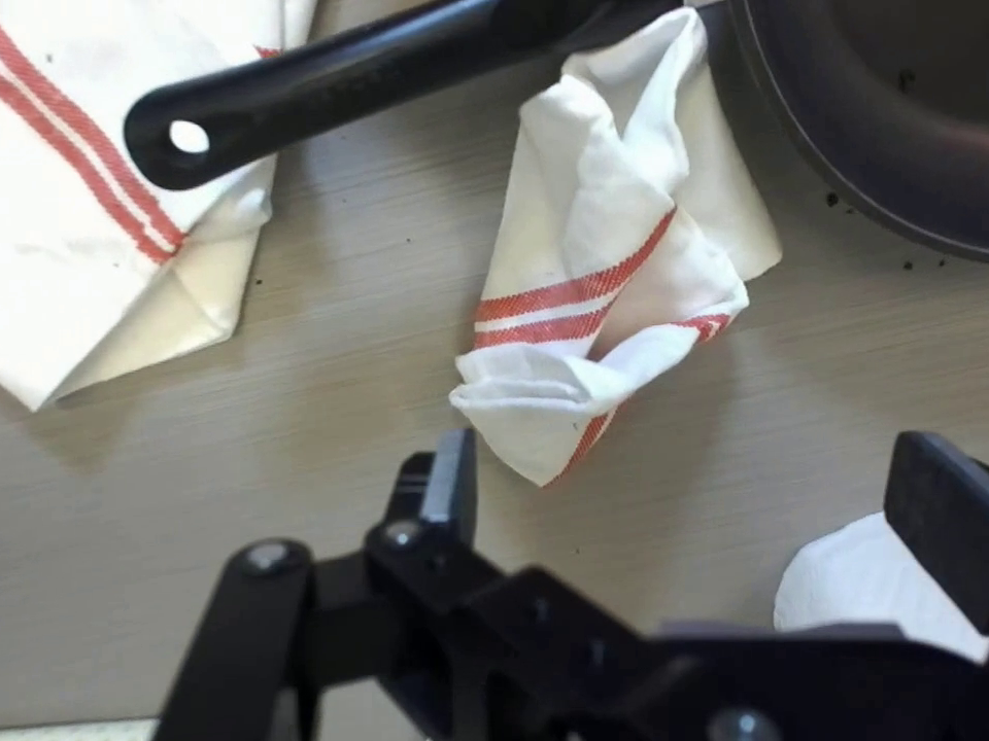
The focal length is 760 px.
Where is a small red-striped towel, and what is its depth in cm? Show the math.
Location: (588, 247)
Edge pixels: (515, 142), (697, 344)
Apparent size = √((697 - 515)² + (344 - 142)²) = 272 px
Actual size ≈ 10.5 cm
Distance from the camera = focal length × actual size / apparent size = 760 × 10.5 / 272 = 29.3 cm
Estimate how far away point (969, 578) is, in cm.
13.3
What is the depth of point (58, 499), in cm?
40.8
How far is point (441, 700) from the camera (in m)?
0.109
